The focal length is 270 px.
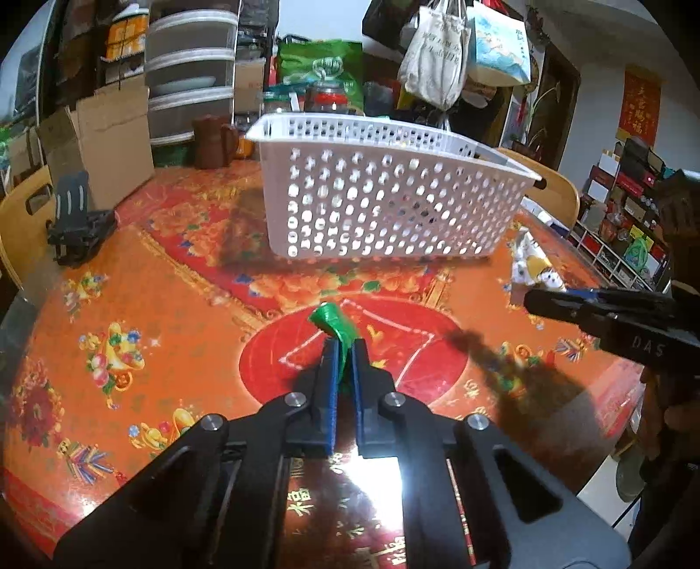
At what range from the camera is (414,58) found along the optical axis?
2.261 ft

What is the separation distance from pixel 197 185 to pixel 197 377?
0.372 meters

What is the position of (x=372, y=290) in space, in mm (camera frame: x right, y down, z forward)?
(26, 14, 242)

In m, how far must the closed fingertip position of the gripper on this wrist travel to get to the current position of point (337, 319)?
0.015

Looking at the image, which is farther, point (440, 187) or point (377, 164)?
point (440, 187)

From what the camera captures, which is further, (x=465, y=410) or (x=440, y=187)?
(x=440, y=187)

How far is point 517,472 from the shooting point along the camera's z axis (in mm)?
43

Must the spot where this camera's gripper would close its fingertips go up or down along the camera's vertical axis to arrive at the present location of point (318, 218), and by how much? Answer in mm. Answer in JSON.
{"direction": "up", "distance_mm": 82}

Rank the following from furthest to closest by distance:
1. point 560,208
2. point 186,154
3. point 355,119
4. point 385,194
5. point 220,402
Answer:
point 560,208 > point 186,154 > point 355,119 > point 385,194 > point 220,402

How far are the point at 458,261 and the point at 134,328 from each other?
33.7 centimetres

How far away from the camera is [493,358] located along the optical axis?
0.629 ft

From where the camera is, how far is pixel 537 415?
5.83 inches

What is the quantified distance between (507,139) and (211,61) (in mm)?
2285

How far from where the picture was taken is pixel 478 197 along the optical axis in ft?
0.748

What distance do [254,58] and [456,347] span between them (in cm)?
108.1

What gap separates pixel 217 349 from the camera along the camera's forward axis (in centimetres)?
17.5

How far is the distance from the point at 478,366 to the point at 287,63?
124.5 cm

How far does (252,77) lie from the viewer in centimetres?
74.9

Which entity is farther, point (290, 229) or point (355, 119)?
point (355, 119)

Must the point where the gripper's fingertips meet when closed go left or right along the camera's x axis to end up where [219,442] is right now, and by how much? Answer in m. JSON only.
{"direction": "left", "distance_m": 0.031}

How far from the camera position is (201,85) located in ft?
1.446

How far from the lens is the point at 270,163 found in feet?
0.592

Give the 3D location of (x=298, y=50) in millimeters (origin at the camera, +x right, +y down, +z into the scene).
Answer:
(-188, -956, 838)

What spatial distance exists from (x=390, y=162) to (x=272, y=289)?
0.144m

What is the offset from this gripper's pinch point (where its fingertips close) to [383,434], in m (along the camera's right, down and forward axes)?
(0.012, 0.010, -0.065)

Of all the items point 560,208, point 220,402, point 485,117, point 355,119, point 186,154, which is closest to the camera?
point 220,402

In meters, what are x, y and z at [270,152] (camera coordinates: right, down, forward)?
(-0.051, -0.088, 0.173)
